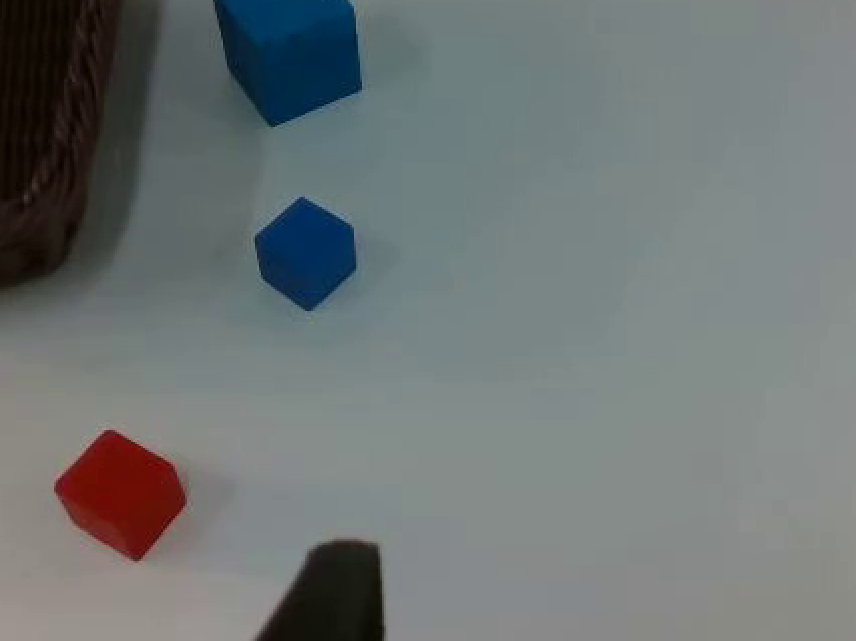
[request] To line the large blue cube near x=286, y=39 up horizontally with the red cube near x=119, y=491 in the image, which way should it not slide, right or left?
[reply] Right
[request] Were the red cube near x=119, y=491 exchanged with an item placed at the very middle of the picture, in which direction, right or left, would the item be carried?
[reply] Left
